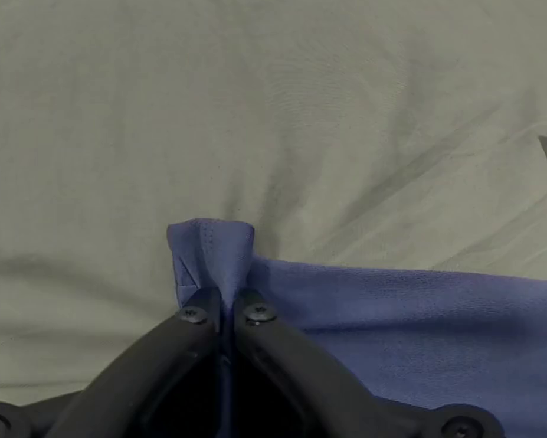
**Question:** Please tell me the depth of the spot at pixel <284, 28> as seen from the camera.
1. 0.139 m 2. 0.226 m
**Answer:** 1

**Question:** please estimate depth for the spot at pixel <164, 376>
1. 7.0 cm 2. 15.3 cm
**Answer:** 1

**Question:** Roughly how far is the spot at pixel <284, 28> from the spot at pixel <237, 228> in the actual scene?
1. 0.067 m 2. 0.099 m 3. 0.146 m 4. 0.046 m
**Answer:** 2

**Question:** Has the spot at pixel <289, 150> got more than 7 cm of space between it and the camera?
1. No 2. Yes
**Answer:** 2

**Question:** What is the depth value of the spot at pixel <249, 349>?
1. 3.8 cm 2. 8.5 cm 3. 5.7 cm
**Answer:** 2

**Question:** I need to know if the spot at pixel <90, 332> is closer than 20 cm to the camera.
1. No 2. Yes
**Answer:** 2

